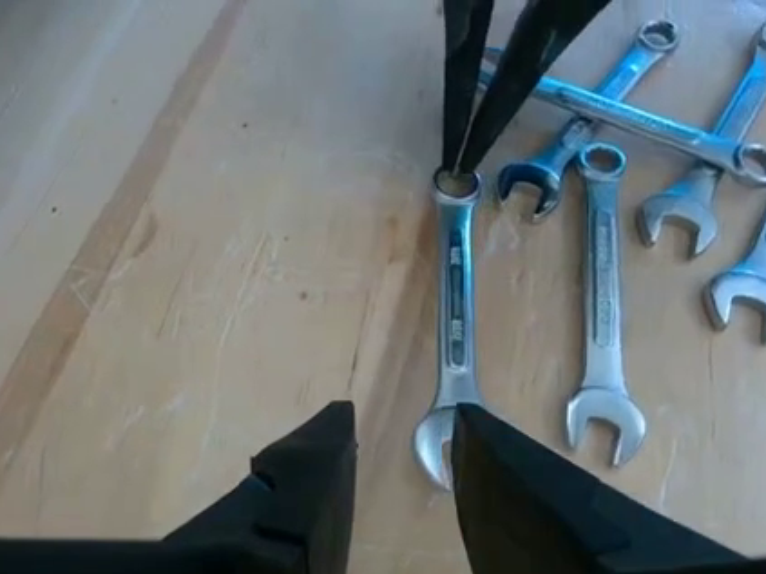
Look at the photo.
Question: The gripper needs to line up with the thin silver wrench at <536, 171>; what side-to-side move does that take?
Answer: right 6.1 cm

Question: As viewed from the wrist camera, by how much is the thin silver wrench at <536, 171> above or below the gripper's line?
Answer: up 3.9 cm

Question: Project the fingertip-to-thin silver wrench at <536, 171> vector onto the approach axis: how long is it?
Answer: roughly 11.3 cm

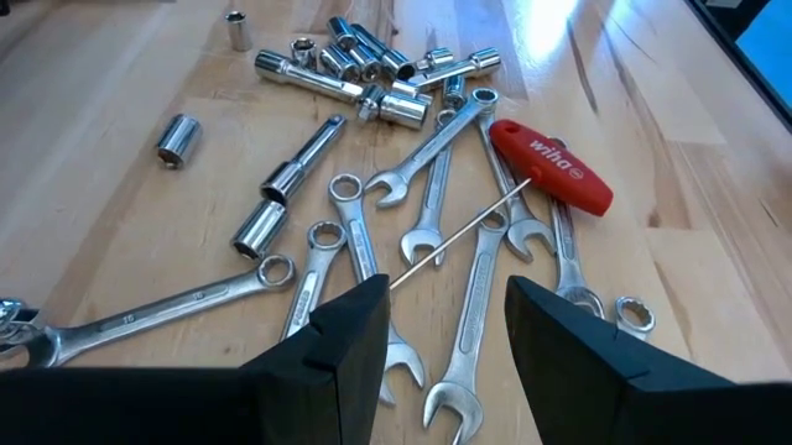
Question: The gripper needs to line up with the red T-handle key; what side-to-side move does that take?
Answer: right 7.3 cm

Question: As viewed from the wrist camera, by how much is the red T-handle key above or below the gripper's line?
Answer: up 1.0 cm

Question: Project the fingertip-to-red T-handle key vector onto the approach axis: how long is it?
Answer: roughly 11.0 cm

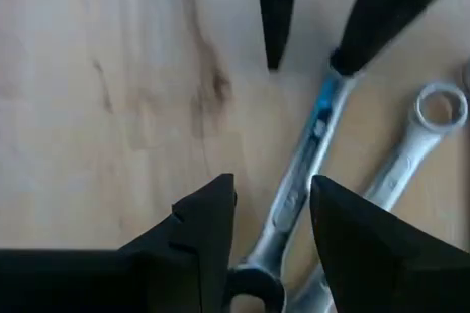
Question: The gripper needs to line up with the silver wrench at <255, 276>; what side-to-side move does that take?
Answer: left 0.2 cm

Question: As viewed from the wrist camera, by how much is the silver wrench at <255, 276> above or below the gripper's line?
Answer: down 3.1 cm

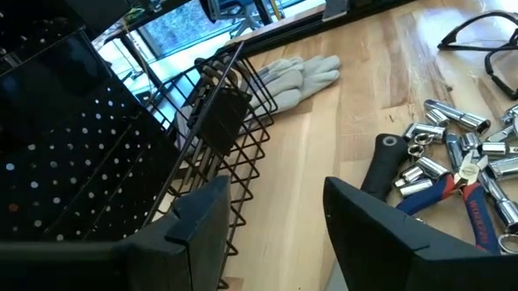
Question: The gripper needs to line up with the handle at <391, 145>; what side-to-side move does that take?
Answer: right 13.9 cm

